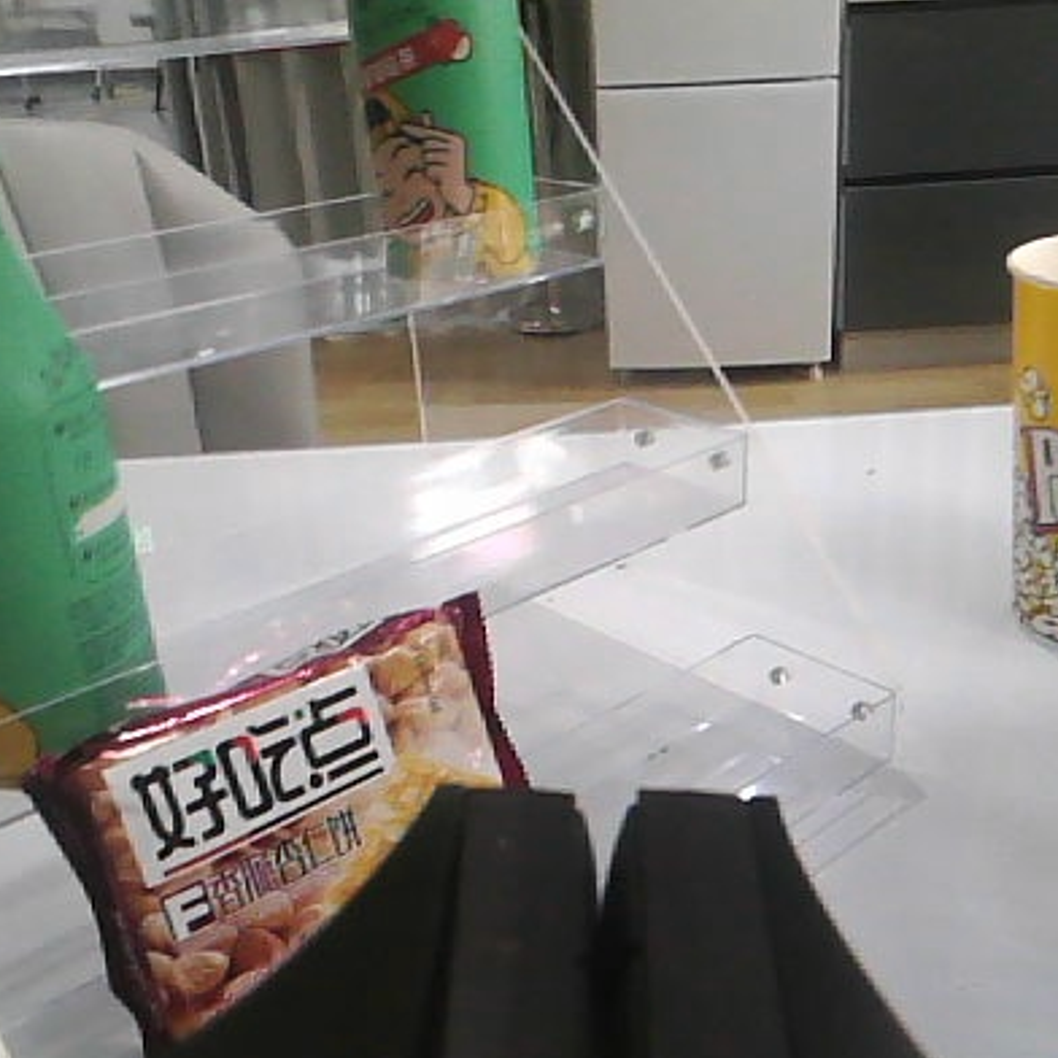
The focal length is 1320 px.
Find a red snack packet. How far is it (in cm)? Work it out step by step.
Location: (217, 821)
Edges: (92, 906), (505, 732)
Span in pixels = sqrt((505 - 92)^2 + (906 - 732)^2) = 448 px
Actual span ≈ 13.2 cm
Depth = focal length * actual span / span in pixels = 1320 * 13.2 / 448 = 38.9 cm
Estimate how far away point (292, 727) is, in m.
0.378
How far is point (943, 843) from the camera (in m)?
0.503
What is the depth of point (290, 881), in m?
0.376
